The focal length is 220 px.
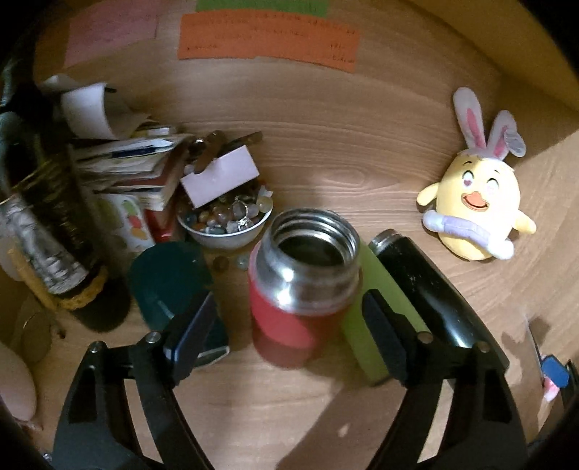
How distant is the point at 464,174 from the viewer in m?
0.255

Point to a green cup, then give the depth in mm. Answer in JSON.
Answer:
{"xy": [392, 291], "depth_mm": 163}

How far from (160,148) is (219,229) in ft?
0.318

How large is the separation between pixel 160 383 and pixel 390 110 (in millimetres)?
350

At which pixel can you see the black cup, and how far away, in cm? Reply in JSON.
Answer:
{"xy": [430, 289], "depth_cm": 17.2}

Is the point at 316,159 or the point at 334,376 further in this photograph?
the point at 316,159

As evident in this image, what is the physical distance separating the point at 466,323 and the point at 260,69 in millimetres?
331

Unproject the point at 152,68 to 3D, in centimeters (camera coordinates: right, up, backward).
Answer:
(-15.7, 18.9, -16.3)

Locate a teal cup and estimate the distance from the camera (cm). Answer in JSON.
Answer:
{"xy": [169, 285], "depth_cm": 14.3}

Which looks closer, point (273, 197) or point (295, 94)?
point (295, 94)

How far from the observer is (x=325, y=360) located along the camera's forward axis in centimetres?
17.4

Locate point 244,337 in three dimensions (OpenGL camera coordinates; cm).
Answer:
(-4.1, -9.5, -18.6)

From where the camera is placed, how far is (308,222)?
0.116 metres

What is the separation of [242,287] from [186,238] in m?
0.081

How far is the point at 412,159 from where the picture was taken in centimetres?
31.2

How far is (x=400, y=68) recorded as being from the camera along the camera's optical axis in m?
0.208

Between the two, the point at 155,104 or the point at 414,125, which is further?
the point at 414,125

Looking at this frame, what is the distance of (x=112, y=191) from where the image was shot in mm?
141

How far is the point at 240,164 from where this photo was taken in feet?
0.662

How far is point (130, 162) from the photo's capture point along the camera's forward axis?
0.135 meters
